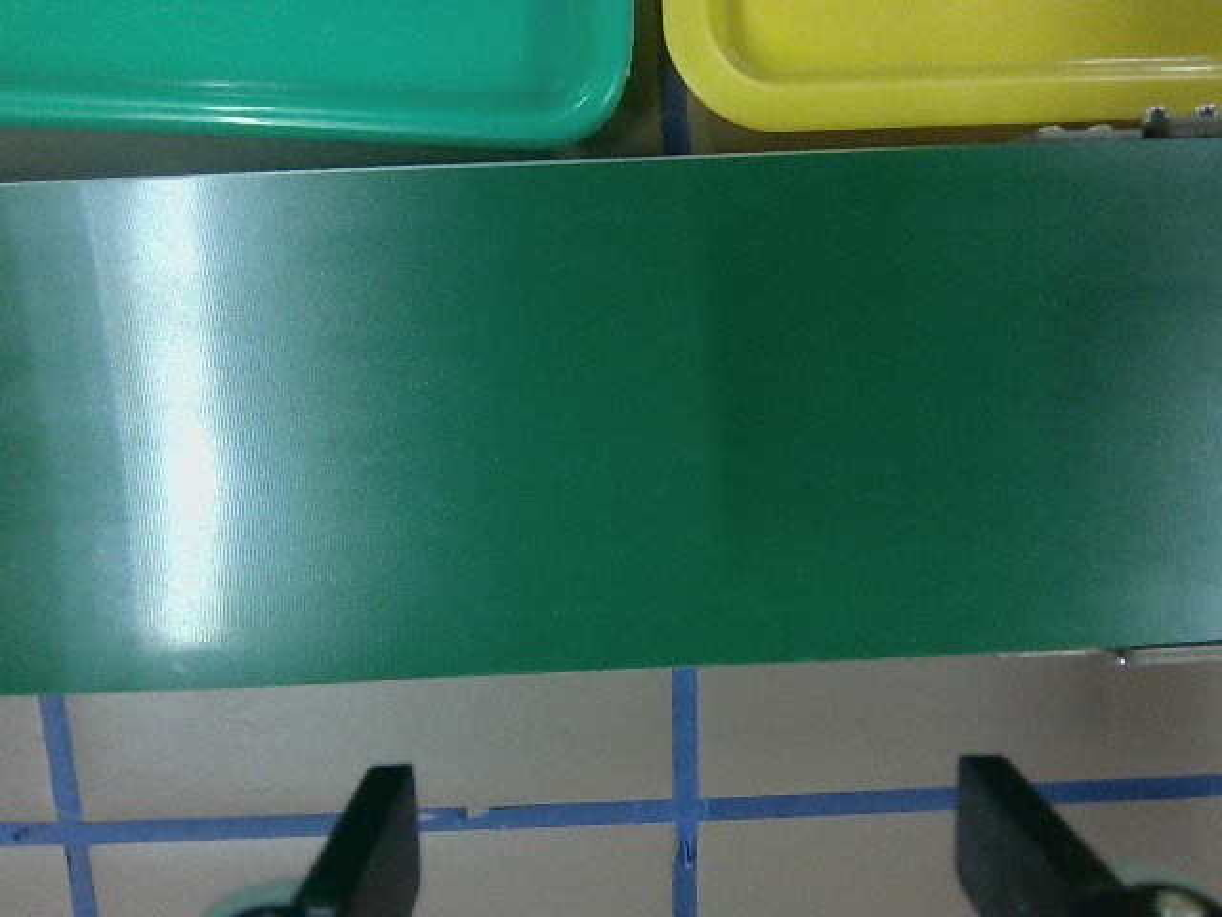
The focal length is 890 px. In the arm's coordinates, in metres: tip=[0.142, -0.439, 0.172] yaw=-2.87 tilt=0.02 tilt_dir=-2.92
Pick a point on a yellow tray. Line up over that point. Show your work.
Yellow tray: pixel (774, 65)
Spot straight below the gripper: (648, 609)
Offset right in the image ≈ 0.048 m
Offset up in the image ≈ 0.173 m
Image right, in the arm's axes = (cos(yaw), sin(yaw)) = (cos(-2.87), sin(-2.87)) = (-0.963, -0.268)
Image up, in the arm's axes = (-sin(yaw), cos(yaw)) = (0.268, -0.963)
Move = offset right * image right + offset up * image up = 0.048 * (-0.963, -0.268) + 0.173 * (0.268, -0.963) = (0.000, -0.179) m
Target = tip + move = (0.142, -0.439) + (0.000, -0.179) = (0.142, -0.618) m
Length of the move = sqrt(0.000^2 + (-0.179)^2) = 0.179 m
Already lined up (within 0.02 m)? 0.179 >= 0.02, so no
